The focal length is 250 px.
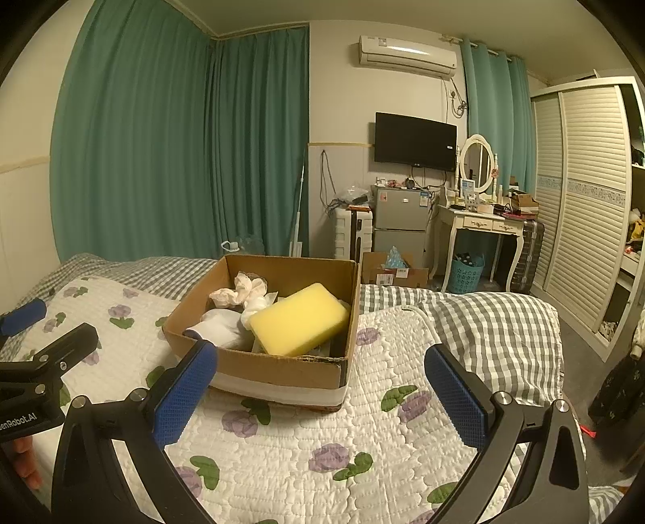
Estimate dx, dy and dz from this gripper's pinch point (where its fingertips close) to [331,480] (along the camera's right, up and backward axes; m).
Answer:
(0.009, -0.177, -0.056)

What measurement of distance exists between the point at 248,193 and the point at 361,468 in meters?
2.296

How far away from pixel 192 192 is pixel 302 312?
195.8 centimetres

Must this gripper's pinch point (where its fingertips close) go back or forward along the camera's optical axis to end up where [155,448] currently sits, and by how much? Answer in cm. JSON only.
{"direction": "back", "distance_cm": 8.8}

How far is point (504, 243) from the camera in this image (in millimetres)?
1873

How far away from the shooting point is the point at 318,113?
6.070 feet

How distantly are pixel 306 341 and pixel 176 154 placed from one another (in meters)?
1.889

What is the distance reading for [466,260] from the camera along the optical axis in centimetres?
186.7

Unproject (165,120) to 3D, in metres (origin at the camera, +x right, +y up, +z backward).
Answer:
(-1.112, 1.073, -1.269)

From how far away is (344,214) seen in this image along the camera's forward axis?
1701mm

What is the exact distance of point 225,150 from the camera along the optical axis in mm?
1995

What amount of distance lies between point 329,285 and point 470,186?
6.769 feet

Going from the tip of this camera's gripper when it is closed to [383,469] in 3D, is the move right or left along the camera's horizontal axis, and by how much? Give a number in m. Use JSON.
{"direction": "right", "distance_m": 0.060}

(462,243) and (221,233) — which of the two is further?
(221,233)

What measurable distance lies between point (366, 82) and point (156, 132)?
172.9 centimetres

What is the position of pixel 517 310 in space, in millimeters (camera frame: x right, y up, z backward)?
(297, -61, -289)

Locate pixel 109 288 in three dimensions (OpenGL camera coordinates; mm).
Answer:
(-452, -38, -385)

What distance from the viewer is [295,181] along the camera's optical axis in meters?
2.125

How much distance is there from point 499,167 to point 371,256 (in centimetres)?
156.2

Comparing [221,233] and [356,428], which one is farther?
[221,233]

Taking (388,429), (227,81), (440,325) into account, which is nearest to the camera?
(388,429)

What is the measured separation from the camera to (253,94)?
1802 mm

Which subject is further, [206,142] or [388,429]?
[206,142]

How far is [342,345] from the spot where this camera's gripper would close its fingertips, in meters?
0.193

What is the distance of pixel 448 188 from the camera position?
1905mm

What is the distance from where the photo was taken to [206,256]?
2.104 metres

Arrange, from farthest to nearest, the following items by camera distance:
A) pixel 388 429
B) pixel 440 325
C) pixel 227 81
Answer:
pixel 227 81, pixel 440 325, pixel 388 429
